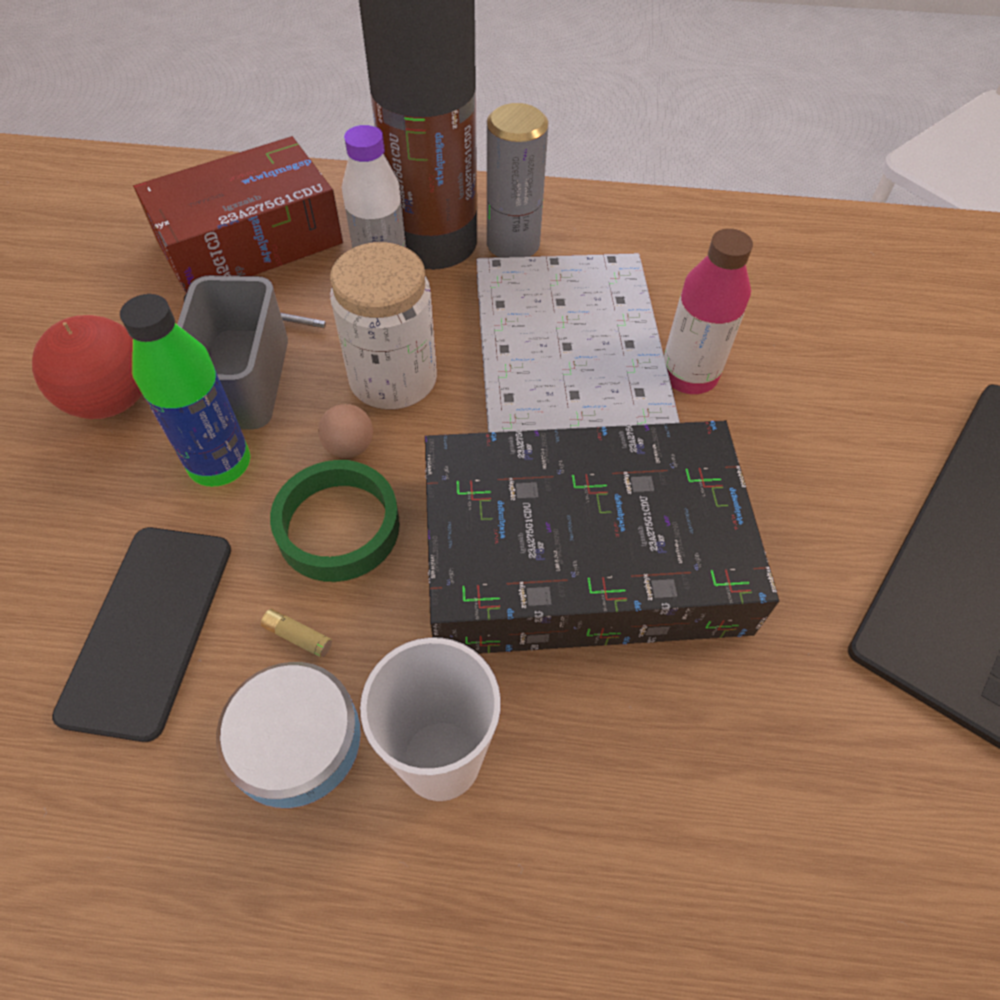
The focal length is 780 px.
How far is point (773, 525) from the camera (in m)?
0.61
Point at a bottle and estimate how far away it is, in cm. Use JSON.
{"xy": [370, 190], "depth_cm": 64.1}
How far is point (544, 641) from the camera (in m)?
0.54
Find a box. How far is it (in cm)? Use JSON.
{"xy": [242, 213], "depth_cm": 70.2}
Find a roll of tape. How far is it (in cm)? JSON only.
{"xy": [316, 484], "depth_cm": 60.8}
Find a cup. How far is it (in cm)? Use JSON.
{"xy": [432, 715], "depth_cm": 50.5}
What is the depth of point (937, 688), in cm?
52.5
